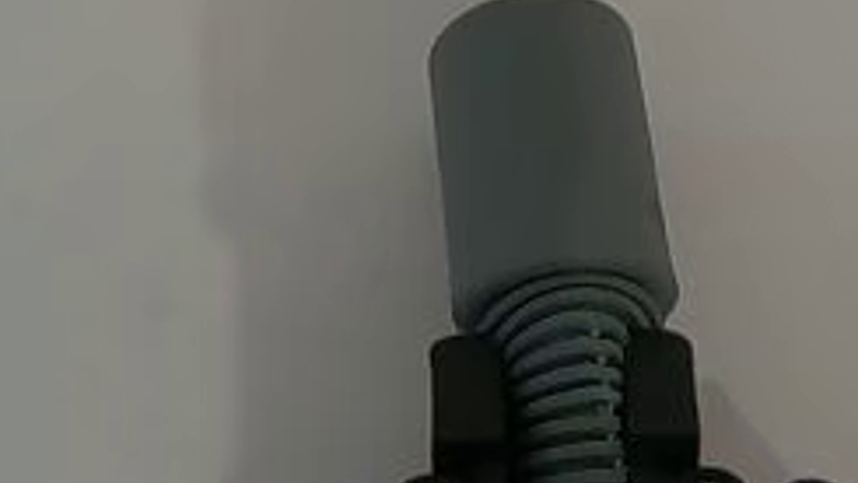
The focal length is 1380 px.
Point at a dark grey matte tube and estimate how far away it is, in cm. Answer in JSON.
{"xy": [537, 75], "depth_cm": 17.0}
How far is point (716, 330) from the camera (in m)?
0.170
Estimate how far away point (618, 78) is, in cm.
17.2
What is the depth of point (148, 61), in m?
0.182
